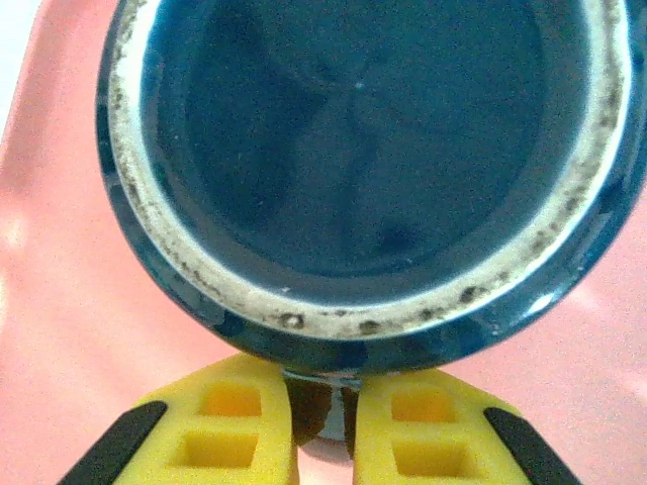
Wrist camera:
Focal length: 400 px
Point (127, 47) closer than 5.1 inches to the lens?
yep
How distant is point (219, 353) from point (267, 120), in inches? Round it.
approx. 4 inches
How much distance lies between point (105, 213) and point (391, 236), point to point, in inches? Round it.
approx. 5 inches
